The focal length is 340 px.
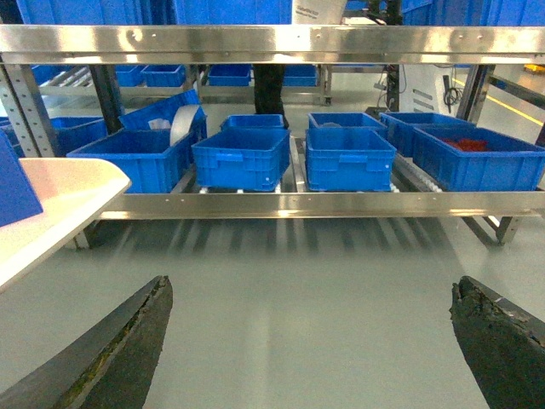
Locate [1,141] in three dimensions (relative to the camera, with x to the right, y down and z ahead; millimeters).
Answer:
(-248, -63, 303)

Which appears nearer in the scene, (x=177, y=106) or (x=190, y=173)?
(x=190, y=173)

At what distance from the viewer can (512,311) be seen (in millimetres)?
118

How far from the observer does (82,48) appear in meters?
0.997

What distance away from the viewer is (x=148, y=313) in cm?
8.3

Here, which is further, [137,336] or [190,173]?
[190,173]

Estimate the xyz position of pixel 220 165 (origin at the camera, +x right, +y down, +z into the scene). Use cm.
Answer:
(-22.7, -17.7, 133.5)

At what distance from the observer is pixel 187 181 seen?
1397 mm

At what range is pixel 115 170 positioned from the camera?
1.211 feet

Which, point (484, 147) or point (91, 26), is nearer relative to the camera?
point (91, 26)

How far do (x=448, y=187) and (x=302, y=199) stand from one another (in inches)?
23.37

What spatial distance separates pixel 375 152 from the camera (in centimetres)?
126.6

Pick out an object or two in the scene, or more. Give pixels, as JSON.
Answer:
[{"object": "shelf", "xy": [281, 204]}]

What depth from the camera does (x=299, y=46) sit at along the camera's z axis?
100.8cm

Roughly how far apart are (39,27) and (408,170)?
57.86 inches

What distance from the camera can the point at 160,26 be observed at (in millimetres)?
955

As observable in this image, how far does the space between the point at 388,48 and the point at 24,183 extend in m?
1.015

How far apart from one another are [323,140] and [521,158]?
2.647 ft
